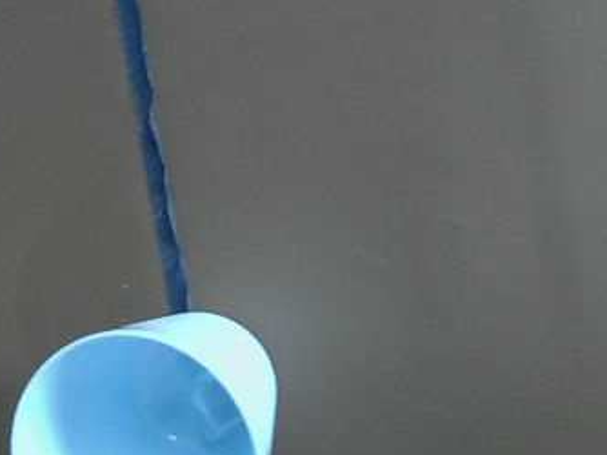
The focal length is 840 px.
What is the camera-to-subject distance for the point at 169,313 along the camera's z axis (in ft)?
1.057

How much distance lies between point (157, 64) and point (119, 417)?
0.430 feet

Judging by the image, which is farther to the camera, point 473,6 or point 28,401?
point 473,6

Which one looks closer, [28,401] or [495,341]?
[28,401]

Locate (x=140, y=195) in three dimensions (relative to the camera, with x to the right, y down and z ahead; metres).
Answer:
(-0.063, -0.012, 0.319)

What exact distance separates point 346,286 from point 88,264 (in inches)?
3.98

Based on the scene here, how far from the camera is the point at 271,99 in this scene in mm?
309

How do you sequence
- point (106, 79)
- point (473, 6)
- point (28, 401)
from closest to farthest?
1. point (28, 401)
2. point (473, 6)
3. point (106, 79)

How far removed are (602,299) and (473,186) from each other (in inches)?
2.24

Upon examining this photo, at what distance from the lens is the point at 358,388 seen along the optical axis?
1.031ft

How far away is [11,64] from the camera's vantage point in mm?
322

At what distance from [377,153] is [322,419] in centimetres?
10.0

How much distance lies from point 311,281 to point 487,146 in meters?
0.078

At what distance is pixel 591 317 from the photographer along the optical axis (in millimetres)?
300

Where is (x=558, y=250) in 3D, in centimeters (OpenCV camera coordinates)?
(8.7, 0.8, 30.0)

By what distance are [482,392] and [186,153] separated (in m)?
0.137

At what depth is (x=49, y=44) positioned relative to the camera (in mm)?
319

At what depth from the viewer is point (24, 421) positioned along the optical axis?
0.248 meters

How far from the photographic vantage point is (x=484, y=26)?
11.65 inches

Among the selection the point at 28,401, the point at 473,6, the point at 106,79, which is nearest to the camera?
the point at 28,401

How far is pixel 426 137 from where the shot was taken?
30.2 centimetres

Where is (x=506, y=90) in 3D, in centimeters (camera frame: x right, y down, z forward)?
(6.9, -4.7, 29.7)
